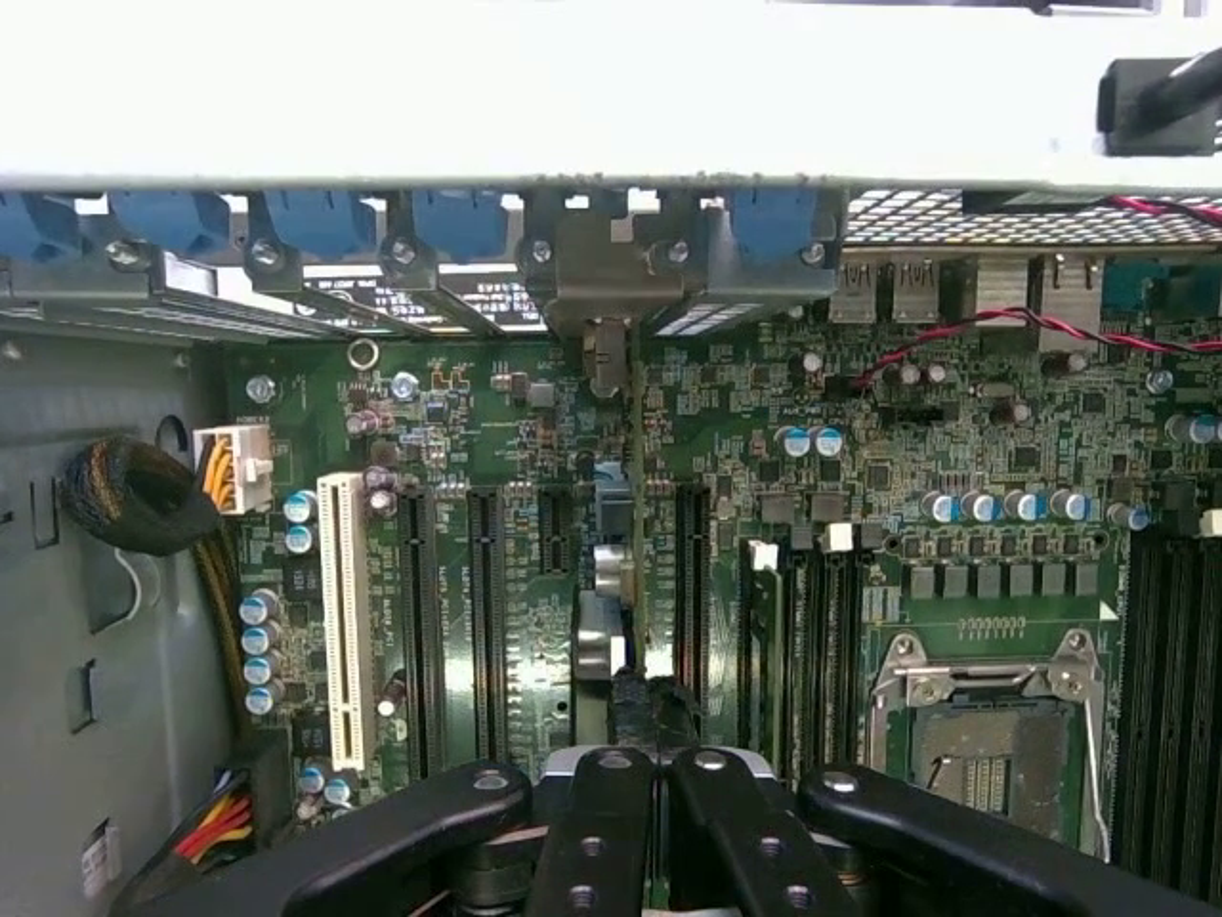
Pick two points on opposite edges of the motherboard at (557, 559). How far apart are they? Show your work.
Physical size ≈ 27.5 cm
Edge pixels: (241, 547), (1130, 583)
Size in the image = √((1130 − 241)² + (583 − 547)²) = 890 px
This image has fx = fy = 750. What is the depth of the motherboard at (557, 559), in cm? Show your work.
Distance = focal length × physical size ÷ size in the image = 750 × 27.5 ÷ 890 = 23.2 cm
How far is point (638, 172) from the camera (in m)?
0.072
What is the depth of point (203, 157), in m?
0.070
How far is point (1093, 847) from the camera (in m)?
0.243
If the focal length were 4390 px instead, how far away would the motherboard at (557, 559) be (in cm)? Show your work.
Distance = focal length × physical size ÷ size in the image = 4390 × 27.5 ÷ 890 = 135.6 cm
